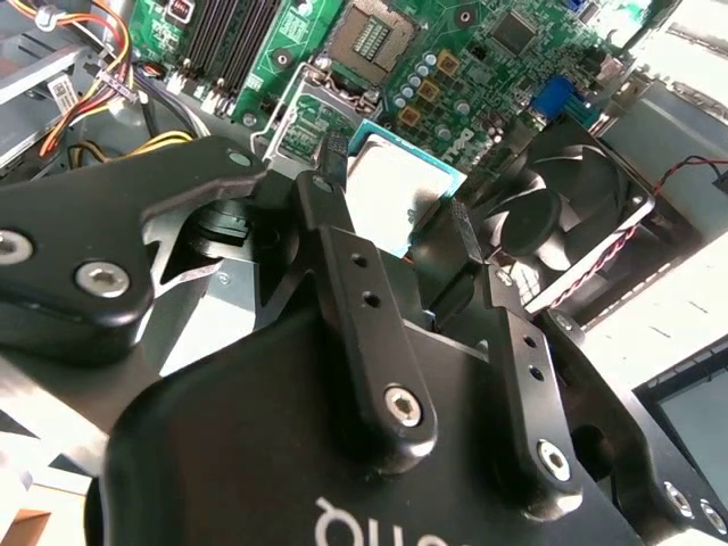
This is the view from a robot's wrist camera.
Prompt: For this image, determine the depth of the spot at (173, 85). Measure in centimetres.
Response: about 25.3 cm

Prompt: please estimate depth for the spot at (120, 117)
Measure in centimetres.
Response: about 29.2 cm

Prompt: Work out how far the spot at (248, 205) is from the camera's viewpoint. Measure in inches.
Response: about 4.2 in

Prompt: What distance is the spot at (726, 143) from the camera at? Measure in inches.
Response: about 7.1 in

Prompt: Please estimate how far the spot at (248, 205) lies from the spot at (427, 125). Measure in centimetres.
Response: about 20.7 cm

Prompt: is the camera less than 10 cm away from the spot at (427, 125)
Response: nope

